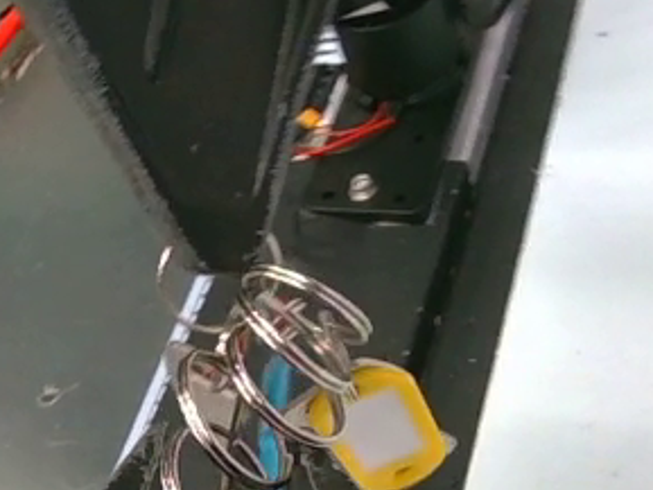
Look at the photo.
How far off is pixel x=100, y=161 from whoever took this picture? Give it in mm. 565
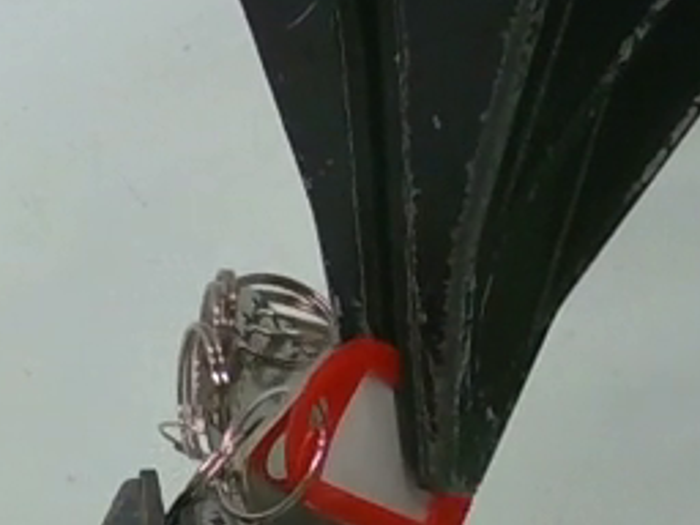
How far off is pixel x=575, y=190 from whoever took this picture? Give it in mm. 154
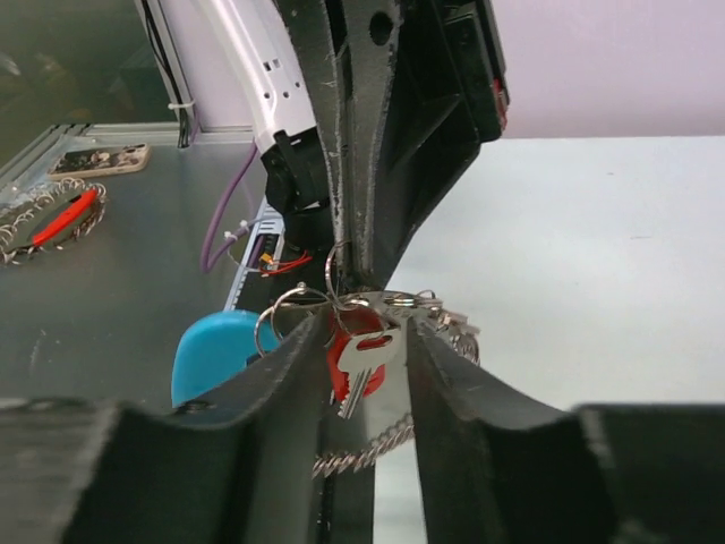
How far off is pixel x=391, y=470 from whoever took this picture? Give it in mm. 349
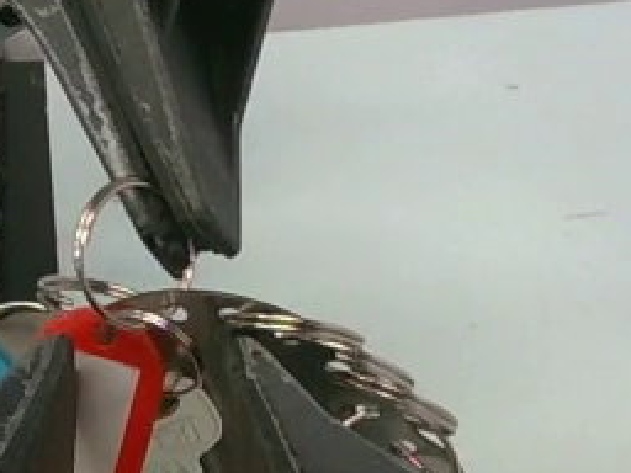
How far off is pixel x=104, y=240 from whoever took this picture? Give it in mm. 557
